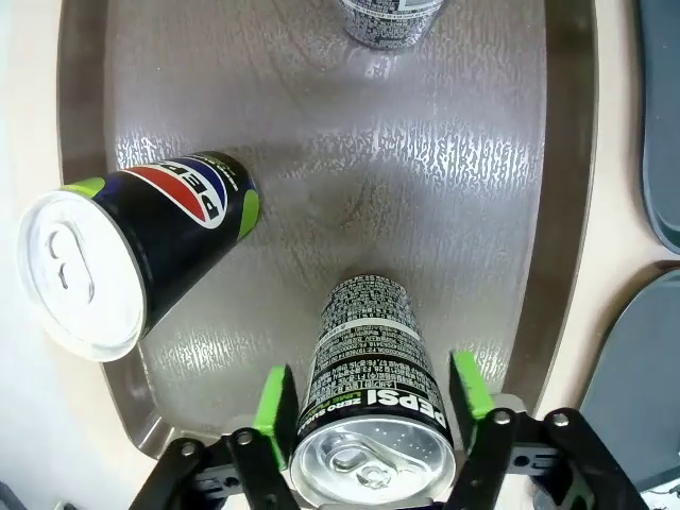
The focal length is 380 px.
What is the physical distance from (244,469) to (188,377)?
0.18m

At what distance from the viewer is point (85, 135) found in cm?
17.6

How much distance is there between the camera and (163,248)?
101 mm

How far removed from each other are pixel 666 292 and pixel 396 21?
0.838 feet

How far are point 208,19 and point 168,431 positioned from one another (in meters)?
0.29

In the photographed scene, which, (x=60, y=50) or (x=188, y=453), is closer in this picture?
(x=188, y=453)

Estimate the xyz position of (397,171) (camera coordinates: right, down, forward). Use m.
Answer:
(0.026, -0.053, 0.190)

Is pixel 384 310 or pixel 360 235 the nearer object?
pixel 384 310

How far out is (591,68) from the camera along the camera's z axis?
0.14 meters

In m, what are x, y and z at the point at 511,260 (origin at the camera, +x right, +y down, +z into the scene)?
(0.094, -0.008, 0.206)

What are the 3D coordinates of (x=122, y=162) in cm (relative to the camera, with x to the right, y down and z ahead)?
(-13.1, -6.6, 19.1)

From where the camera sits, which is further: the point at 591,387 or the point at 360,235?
the point at 591,387

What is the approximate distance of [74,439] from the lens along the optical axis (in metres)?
0.30

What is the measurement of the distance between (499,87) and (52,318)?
217 millimetres

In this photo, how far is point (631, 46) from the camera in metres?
0.15

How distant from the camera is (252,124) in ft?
0.60

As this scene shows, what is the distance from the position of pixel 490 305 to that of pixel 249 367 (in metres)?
0.16

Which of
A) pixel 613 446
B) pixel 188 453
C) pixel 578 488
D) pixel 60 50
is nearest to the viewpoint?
pixel 578 488

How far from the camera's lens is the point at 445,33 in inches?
6.34

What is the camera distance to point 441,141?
0.18 metres

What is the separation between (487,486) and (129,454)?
0.35 m

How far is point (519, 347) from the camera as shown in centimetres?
22.4

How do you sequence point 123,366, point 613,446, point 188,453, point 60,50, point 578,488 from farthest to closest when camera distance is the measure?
point 613,446 → point 123,366 → point 60,50 → point 188,453 → point 578,488
